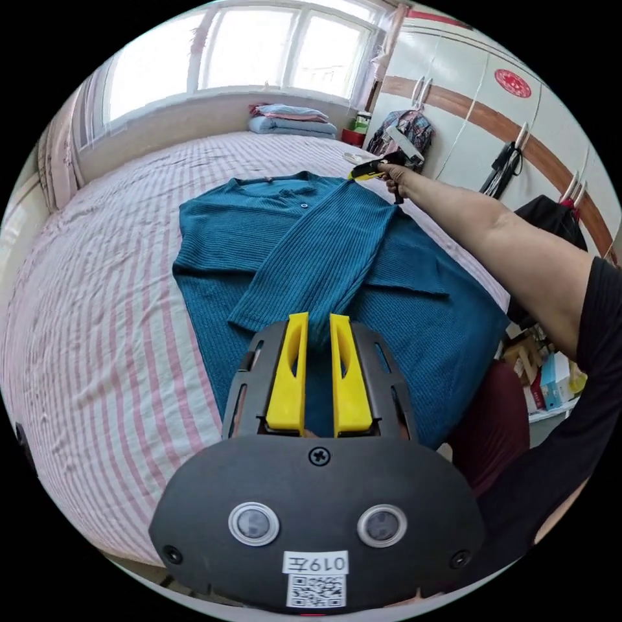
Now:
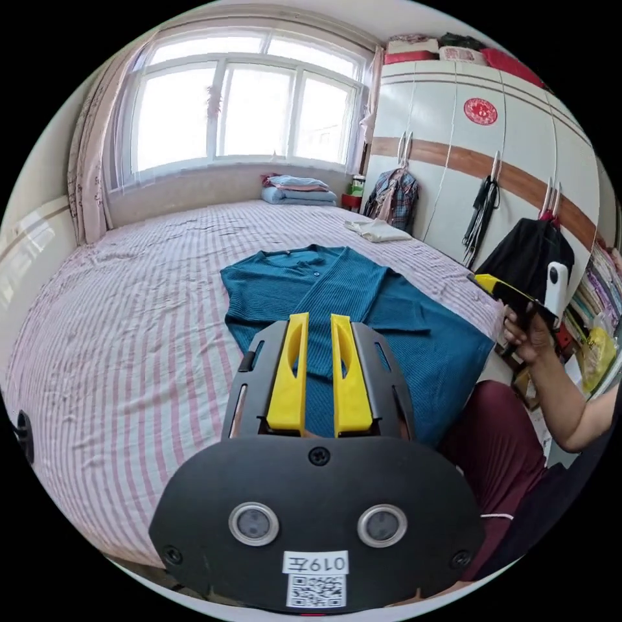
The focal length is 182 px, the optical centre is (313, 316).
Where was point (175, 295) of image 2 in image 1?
[126, 245]
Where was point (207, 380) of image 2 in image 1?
[148, 360]
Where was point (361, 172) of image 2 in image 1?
[367, 109]
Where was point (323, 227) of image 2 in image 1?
[318, 157]
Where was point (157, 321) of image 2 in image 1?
[103, 282]
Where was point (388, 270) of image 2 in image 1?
[397, 210]
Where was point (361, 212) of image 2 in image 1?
[364, 148]
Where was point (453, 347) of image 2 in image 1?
[471, 321]
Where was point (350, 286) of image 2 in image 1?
[349, 223]
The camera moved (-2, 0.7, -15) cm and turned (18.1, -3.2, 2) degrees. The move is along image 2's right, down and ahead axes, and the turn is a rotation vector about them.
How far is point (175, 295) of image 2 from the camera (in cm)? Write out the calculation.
Same point in image 1: (126, 245)
Lens distortion: too large to triangulate
Estimated depth ≈ 55.0 cm
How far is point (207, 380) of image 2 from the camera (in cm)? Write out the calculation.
Same point in image 1: (148, 360)
Lens distortion: too large to triangulate
Estimated depth ≈ 35.0 cm
